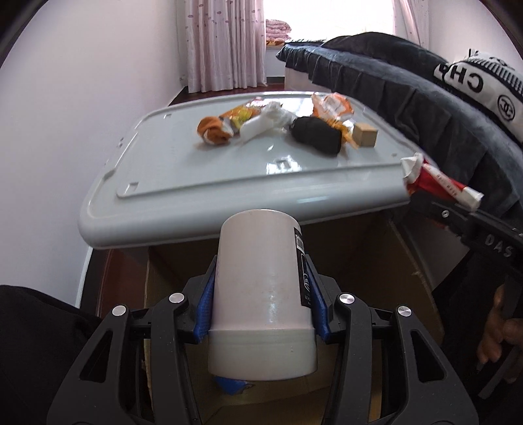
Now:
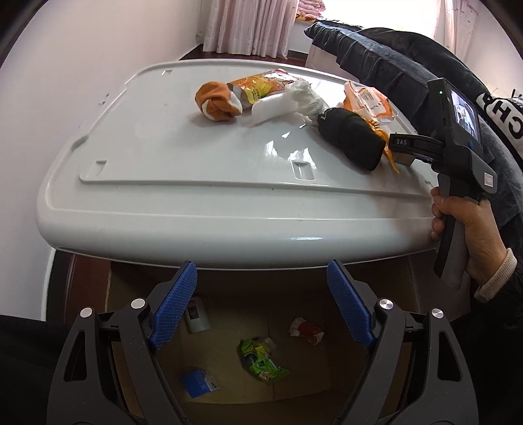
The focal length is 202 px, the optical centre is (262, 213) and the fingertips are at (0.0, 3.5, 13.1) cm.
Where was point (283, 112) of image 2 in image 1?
[264, 129]
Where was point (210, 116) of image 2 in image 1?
[210, 142]
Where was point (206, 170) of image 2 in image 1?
[214, 176]
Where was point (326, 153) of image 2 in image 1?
[300, 151]
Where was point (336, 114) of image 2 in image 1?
[301, 121]
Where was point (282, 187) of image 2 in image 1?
[270, 176]
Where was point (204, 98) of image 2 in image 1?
[203, 129]
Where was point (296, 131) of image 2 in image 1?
[276, 141]
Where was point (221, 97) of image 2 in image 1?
[216, 127]
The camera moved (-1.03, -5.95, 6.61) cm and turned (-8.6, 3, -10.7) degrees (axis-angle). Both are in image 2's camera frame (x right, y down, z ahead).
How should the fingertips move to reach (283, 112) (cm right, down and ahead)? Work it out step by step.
Same point in image 1: (264, 129)
Lens distortion: too large to triangulate
Depth ≈ 24.4 cm
Right of the camera ≈ 2.7 cm
Down from the camera ≈ -13.4 cm
Offset = (right, down, depth) - fingertips = (2.7, -13.4, 24.4) - (0.0, 3.5, 13.1) = (2.7, -16.9, 11.3) cm
Between the fingers? no
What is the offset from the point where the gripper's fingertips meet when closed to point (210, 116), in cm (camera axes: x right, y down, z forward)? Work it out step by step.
Same point in image 1: (210, 142)
Lens distortion: too large to triangulate
Depth ≈ 21.5 cm
Right of the camera ≈ -6.3 cm
Down from the camera ≈ -11.5 cm
Offset = (right, down, depth) - fingertips = (-6.3, -11.5, 21.5) - (0.0, 3.5, 13.1) = (-6.3, -15.0, 8.4) cm
Between the fingers? no
